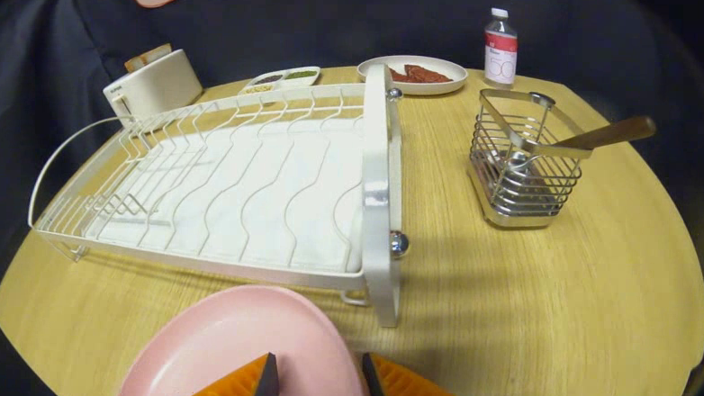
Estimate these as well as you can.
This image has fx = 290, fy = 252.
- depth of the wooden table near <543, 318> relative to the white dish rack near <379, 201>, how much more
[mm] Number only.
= 28
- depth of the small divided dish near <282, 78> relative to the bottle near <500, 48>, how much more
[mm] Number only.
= 140
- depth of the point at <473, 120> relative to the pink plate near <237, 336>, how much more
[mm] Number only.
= 206
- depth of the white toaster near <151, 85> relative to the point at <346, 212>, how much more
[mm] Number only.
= 177
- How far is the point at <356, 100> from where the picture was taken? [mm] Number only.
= 419
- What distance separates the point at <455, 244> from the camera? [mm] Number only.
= 220
